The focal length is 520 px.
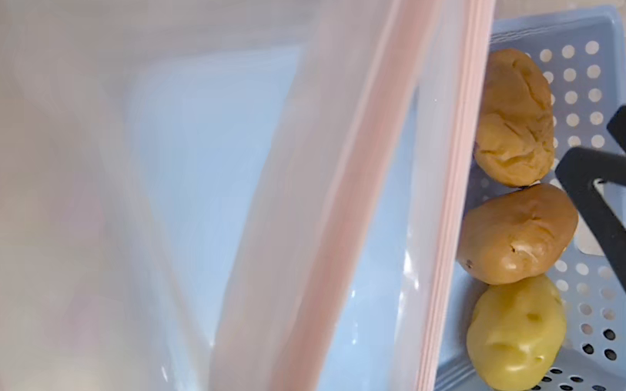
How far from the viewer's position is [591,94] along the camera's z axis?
372mm

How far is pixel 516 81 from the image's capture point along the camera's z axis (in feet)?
1.200

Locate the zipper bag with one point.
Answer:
[379, 114]

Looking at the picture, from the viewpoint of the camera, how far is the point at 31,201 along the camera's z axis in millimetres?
216

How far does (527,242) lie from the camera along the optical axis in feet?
1.195

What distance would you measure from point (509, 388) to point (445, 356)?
0.147 ft

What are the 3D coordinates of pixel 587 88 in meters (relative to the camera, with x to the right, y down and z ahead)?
(0.181, -0.067, 0.373)

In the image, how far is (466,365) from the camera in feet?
1.324

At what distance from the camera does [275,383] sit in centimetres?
8.8

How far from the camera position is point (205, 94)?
10.37 inches

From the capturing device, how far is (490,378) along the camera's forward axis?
1.233 feet

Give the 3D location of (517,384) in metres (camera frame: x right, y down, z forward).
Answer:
(0.138, 0.122, 0.375)
